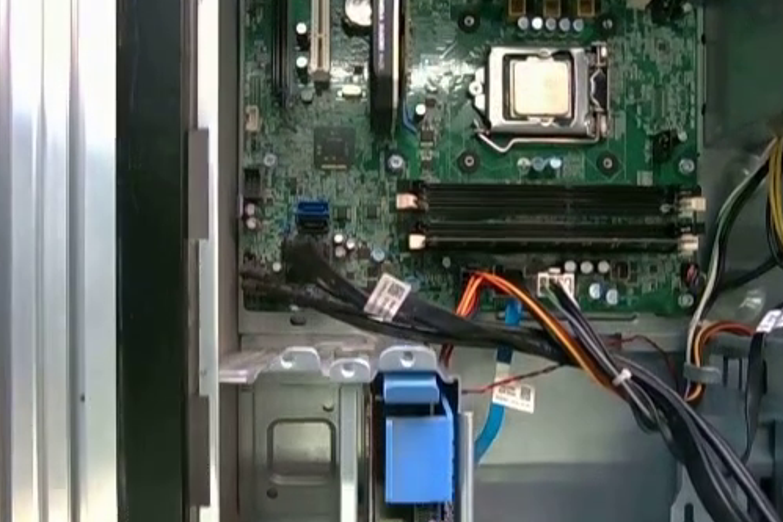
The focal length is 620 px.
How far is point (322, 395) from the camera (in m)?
0.343
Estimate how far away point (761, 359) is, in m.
0.269
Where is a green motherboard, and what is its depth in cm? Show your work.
Location: (479, 102)
Edge pixels: (244, 126), (697, 126)
Span in pixels = 697 − 244 = 453 px
Real span ≈ 24.2 cm
Distance from the camera = focal length × real span ÷ span in pixels = 620 × 24.2 ÷ 453 = 33.1 cm
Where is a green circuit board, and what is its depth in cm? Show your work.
Location: (311, 141)
Edge pixels: (244, 126), (697, 126)
Span in pixels = 697 − 244 = 453 px
Real span ≈ 24.2 cm
Distance from the camera = focal length × real span ÷ span in pixels = 620 × 24.2 ÷ 453 = 33.1 cm
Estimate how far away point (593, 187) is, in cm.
32.5
